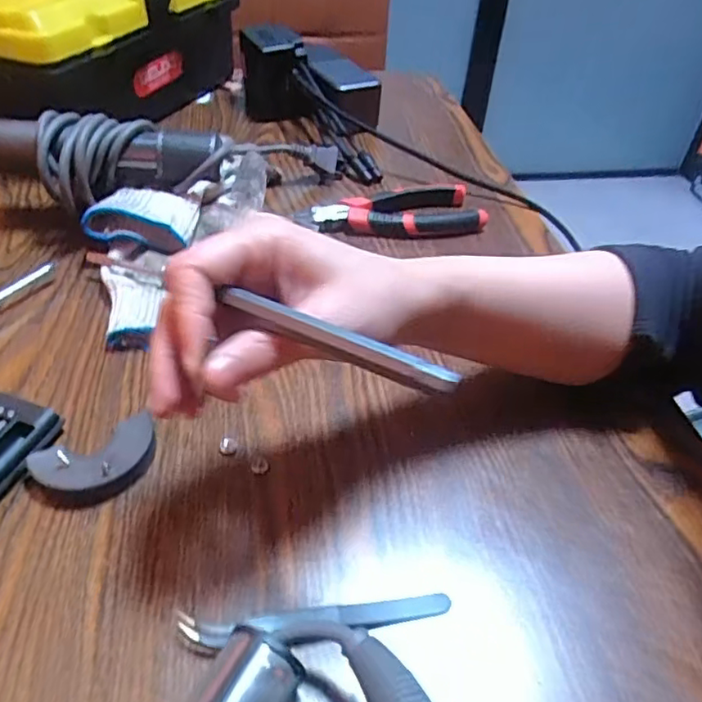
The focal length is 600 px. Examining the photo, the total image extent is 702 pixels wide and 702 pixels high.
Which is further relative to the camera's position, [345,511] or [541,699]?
[345,511]

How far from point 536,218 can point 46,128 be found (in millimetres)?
389

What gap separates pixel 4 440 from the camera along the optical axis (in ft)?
1.000

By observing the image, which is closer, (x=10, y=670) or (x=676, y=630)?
(x=10, y=670)

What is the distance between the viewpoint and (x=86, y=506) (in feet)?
0.967

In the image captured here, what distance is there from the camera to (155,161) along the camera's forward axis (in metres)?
0.449

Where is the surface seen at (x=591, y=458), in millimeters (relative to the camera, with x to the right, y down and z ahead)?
(134, 60, 332)

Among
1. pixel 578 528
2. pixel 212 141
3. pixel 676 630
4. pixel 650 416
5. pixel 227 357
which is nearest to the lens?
pixel 227 357

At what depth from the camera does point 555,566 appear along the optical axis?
28.6 centimetres

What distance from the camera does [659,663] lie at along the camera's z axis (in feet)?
0.837

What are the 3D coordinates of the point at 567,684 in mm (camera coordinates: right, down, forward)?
(91, 140, 250)

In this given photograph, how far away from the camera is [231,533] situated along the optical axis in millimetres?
291

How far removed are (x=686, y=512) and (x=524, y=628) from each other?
116mm

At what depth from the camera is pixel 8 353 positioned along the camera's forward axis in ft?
1.200

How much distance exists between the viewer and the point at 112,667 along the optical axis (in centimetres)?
24.3

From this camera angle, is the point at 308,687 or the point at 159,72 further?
the point at 159,72

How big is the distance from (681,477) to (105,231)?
40.0 cm

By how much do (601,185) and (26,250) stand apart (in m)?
1.995

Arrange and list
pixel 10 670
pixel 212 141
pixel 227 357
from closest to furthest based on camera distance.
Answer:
1. pixel 227 357
2. pixel 10 670
3. pixel 212 141

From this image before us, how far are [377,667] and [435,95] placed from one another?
0.665 metres

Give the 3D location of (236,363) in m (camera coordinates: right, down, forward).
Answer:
(-0.041, 0.005, 0.213)

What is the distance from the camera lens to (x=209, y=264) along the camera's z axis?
0.720 ft

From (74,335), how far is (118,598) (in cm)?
18.5
